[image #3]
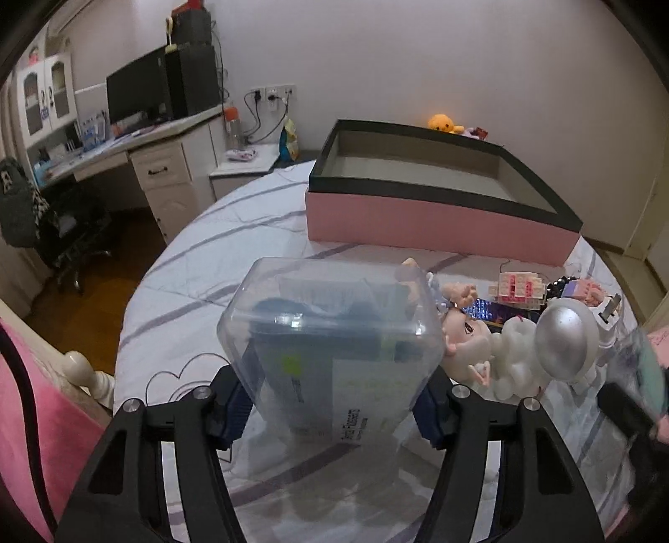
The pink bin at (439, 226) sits 18.9 cm from the camera.
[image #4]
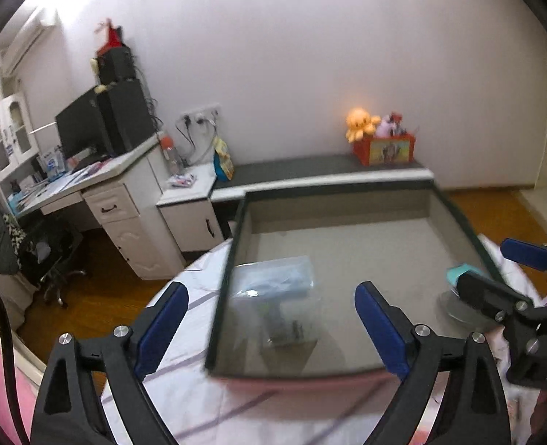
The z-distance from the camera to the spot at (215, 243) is 116.0 cm.
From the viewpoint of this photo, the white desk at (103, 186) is 76.3 cm away.
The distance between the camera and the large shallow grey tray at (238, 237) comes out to 24.0 cm.
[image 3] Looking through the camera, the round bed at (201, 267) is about 18.6 cm away.
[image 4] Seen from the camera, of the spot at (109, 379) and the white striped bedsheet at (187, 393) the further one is the white striped bedsheet at (187, 393).
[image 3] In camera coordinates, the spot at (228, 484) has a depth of 8.4 cm.
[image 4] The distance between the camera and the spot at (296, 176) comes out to 107.1 cm.
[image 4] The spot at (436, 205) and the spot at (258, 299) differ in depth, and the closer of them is the spot at (258, 299).
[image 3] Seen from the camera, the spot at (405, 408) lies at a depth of 7.7 cm.
